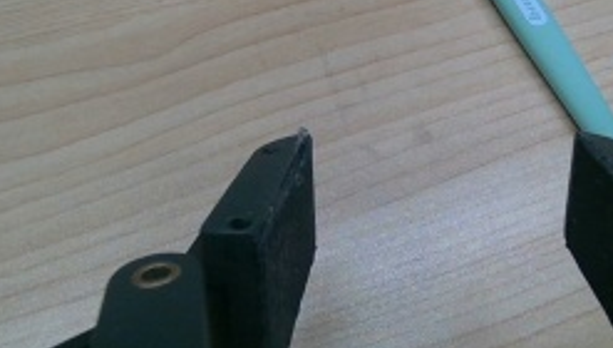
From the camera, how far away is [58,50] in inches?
7.16

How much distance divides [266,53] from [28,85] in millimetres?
73

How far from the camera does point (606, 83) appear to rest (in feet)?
0.526

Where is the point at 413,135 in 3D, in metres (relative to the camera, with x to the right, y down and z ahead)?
(0.032, -0.012, 0.159)

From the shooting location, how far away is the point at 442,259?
0.472 ft

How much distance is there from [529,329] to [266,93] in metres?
0.102

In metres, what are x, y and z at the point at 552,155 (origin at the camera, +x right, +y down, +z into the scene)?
(0.073, -0.005, 0.152)

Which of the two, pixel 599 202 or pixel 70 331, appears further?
pixel 70 331

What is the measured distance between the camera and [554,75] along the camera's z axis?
156 mm

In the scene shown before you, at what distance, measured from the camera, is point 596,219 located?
8.6cm

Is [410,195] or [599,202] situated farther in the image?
[410,195]

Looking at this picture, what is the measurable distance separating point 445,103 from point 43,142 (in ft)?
0.392

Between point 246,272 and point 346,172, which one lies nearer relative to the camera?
point 246,272

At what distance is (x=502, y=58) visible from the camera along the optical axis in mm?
167

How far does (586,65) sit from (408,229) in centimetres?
8.3

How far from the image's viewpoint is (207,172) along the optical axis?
0.527 feet

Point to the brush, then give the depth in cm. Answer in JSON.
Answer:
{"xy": [542, 33], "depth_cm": 16.0}

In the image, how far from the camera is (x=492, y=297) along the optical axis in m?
0.139
